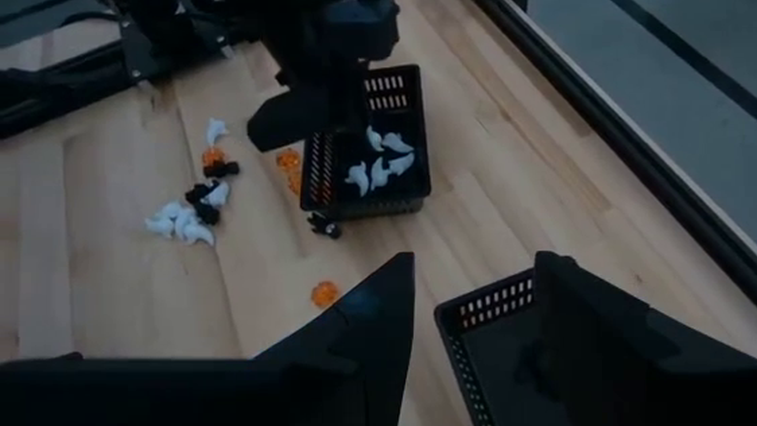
* **fingertips to the basket at pixel <336, 150> along approach axis:** 33.6 centimeters.
* **left or right the basket at pixel <336, 150>:** Left.
